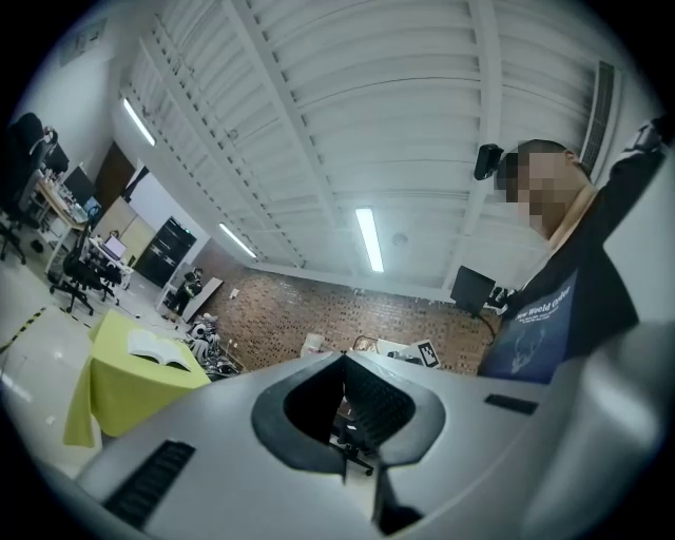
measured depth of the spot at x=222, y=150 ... 5.7ft
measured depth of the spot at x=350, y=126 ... 4.0ft
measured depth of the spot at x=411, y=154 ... 4.2ft
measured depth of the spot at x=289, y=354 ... 8.9ft
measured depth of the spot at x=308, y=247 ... 11.0ft
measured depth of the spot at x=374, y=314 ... 8.9ft
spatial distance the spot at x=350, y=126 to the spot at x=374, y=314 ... 8.7ft
